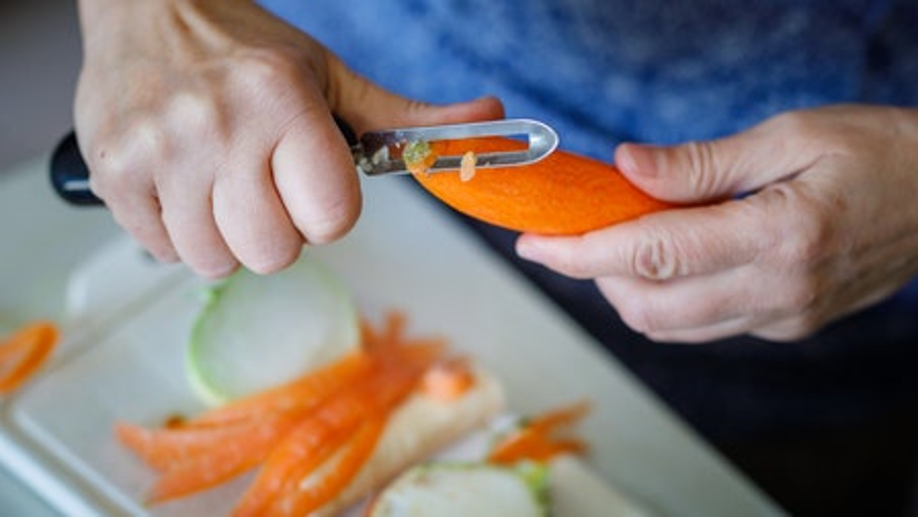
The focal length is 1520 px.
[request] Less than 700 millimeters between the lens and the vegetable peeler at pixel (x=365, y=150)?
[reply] Yes
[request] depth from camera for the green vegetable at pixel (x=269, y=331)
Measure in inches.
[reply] Roughly 24.6 inches
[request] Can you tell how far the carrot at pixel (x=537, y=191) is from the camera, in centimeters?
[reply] Roughly 51.2 centimeters
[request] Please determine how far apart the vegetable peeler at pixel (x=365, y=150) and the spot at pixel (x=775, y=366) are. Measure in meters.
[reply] Roughly 0.334 meters
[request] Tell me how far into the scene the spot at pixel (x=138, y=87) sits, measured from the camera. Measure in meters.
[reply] Roughly 0.513 meters
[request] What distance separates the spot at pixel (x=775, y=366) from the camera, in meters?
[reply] Roughly 0.760 meters
